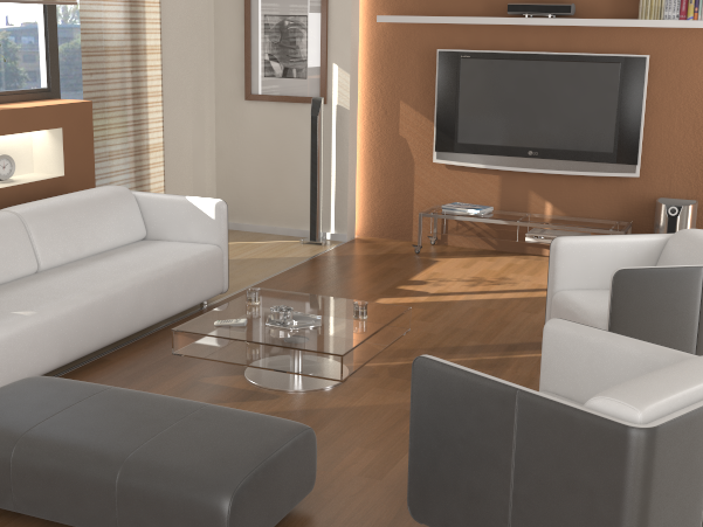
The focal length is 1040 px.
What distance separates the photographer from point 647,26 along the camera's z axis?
7.30 metres

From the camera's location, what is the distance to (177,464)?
11.1 ft

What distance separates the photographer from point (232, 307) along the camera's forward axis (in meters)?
5.37

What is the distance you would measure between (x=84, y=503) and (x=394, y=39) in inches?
220

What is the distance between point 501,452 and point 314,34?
556cm

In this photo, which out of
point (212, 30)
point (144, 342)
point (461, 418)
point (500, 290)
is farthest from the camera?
point (212, 30)

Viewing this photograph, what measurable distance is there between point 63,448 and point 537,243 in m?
4.86

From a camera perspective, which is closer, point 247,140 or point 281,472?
point 281,472

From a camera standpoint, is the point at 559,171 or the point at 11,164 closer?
the point at 11,164

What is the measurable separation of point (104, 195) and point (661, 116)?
13.2 ft

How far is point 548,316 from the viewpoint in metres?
5.60

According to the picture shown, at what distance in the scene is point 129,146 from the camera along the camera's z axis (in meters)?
7.62

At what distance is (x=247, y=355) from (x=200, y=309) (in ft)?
4.98

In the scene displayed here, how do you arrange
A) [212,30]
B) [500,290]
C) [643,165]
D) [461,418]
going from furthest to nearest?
1. [212,30]
2. [643,165]
3. [500,290]
4. [461,418]

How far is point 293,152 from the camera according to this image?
28.0 ft

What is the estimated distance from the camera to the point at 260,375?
522 cm

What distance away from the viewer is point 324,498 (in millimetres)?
3911

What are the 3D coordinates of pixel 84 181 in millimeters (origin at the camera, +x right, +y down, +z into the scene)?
(-1813, -556, 7050)

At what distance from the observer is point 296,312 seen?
5.28m

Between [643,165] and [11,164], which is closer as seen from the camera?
[11,164]

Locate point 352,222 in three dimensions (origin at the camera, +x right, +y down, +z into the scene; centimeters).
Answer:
(1, -34, 856)

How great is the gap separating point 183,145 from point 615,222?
343 cm

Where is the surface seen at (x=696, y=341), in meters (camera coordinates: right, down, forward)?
(1.66, 0.38, 4.99)
